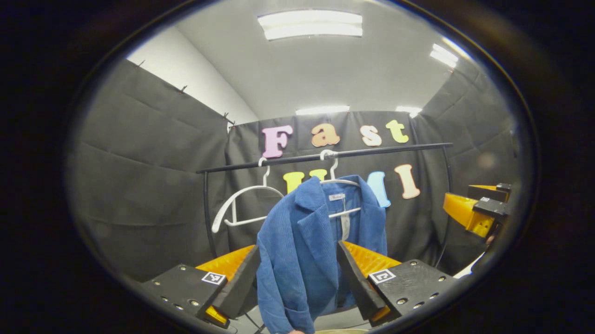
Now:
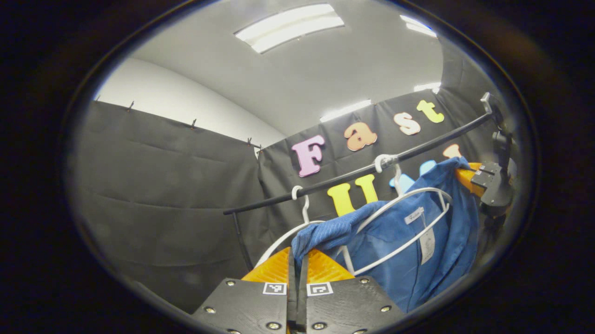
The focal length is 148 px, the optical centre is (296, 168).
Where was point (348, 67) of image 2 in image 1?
[343, 73]
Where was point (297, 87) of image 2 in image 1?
[288, 77]
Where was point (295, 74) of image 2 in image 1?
[291, 65]
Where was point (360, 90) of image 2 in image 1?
[344, 96]
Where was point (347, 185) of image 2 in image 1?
[302, 174]
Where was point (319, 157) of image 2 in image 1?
[283, 145]
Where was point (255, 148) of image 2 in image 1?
[229, 123]
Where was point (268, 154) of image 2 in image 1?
[239, 131]
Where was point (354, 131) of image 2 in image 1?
[321, 129]
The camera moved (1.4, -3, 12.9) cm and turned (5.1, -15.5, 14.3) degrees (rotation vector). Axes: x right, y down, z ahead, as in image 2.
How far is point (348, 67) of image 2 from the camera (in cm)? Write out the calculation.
Match in image 1: (343, 73)
Lens distortion: too large to triangulate
Depth by eye: about 156.1 cm
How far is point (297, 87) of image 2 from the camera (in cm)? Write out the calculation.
Match in image 1: (288, 77)
Lens distortion: too large to triangulate
Depth by eye: about 206.5 cm
